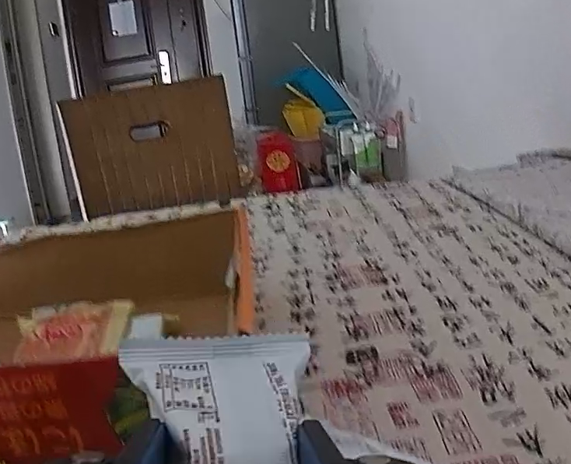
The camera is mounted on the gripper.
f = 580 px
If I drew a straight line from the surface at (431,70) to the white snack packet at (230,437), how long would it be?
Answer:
1.79 m
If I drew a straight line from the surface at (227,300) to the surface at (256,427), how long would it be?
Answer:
0.33 m
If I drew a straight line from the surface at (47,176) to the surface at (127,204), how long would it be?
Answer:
2.93 m
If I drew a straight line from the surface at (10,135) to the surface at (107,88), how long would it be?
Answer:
1.57 m
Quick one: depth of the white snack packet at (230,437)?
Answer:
0.13 m
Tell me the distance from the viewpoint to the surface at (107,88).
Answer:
4.65 m
